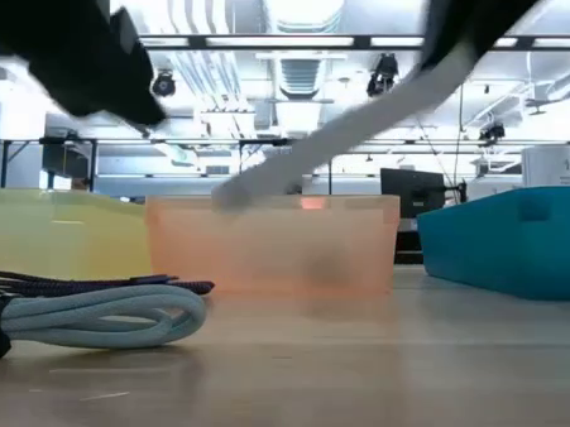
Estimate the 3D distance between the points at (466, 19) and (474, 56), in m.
0.017
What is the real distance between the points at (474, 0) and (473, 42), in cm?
1.7
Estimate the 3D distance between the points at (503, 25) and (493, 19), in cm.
0.6
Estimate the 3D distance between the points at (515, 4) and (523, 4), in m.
0.003
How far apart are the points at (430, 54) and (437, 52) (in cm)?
0.6
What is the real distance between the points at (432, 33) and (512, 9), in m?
0.031
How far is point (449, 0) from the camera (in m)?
0.169
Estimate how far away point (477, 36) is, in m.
0.173
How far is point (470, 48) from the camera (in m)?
0.178
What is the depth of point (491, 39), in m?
0.175
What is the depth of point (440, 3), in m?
0.176
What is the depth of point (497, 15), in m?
0.168
